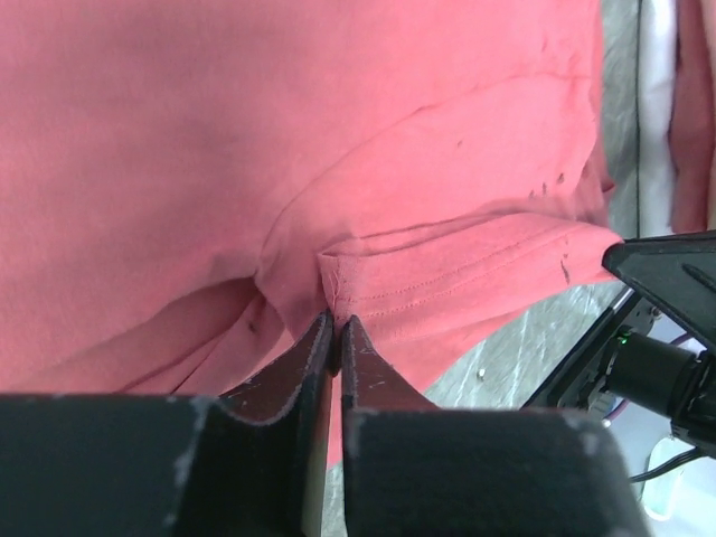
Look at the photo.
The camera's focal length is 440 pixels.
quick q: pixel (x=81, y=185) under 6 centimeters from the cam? No.
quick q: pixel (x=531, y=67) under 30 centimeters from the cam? Yes.
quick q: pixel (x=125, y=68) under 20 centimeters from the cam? Yes.
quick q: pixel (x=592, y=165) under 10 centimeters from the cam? No.
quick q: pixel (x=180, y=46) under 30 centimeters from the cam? Yes.
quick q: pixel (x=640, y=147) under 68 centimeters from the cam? Yes.
